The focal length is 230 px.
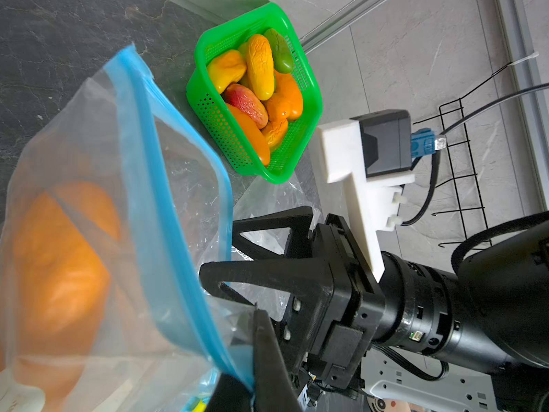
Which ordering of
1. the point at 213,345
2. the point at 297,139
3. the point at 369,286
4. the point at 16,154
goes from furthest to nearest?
the point at 297,139 > the point at 16,154 > the point at 369,286 > the point at 213,345

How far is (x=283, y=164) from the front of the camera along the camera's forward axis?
1.595 feet

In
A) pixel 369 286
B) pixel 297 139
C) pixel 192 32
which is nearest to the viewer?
pixel 369 286

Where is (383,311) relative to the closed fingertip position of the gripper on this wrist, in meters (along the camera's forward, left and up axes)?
(0.023, -0.061, -0.001)

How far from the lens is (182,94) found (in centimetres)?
39.4

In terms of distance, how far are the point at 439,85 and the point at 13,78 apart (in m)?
0.800

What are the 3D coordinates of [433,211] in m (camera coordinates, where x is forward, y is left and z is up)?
(0.661, -0.422, -0.013)

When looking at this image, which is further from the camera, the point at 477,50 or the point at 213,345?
the point at 477,50

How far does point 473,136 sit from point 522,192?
14.8cm

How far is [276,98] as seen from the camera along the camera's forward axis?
1.712 ft

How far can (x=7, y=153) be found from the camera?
0.701 feet

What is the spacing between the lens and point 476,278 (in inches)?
5.31

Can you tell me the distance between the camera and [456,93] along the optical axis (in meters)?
0.584

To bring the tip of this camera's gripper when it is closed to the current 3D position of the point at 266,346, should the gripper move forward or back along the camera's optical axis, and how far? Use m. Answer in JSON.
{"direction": "back", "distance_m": 0.021}

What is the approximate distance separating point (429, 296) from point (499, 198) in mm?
608

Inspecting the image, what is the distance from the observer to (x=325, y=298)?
11.9 centimetres

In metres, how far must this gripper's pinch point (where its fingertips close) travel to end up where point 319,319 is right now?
0.043

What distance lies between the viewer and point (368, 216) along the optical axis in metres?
0.132

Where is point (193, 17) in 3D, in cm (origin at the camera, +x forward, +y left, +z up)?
(44.1, 16.6, 35.8)

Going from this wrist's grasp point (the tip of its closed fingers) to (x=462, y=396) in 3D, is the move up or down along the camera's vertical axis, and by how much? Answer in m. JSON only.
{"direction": "down", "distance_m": 0.197}

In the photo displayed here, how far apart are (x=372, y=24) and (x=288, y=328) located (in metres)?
0.789

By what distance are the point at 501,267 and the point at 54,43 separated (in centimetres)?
46.0

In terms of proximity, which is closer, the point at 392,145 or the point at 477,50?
the point at 392,145

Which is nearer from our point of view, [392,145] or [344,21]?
[392,145]

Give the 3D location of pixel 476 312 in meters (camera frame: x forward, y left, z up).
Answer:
(0.140, -0.110, -0.055)

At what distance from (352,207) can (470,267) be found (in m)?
0.071

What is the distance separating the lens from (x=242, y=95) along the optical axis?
1.451 feet
